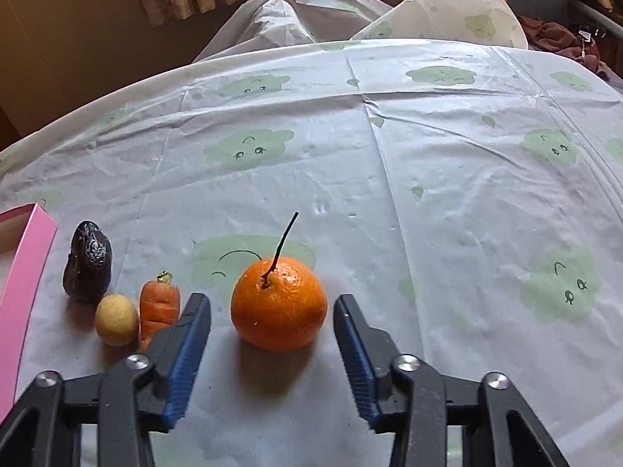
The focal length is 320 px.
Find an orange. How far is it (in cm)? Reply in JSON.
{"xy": [280, 314], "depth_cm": 11.6}
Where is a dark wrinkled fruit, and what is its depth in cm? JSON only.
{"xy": [88, 273], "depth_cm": 15.6}
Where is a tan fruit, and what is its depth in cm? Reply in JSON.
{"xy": [117, 314], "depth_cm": 14.0}
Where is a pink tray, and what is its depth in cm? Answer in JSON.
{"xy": [2, 263], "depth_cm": 21.1}
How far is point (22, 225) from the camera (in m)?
0.21
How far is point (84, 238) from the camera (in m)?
0.16
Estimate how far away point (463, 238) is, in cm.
14.6
